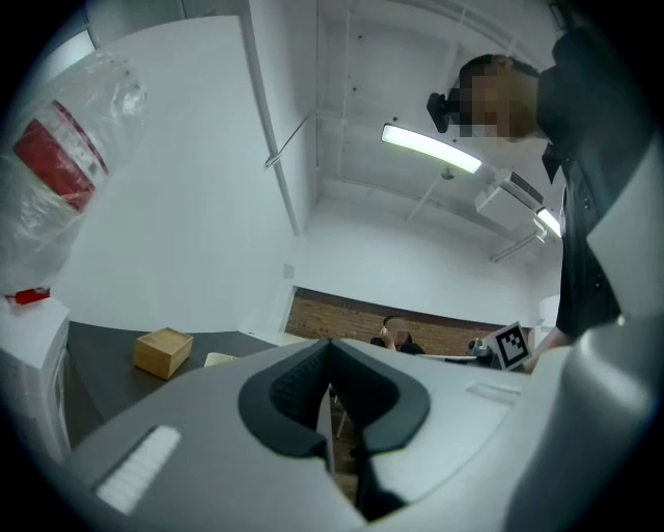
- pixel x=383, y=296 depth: 2.17m
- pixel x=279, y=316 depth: 1.95m
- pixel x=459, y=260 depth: 2.41m
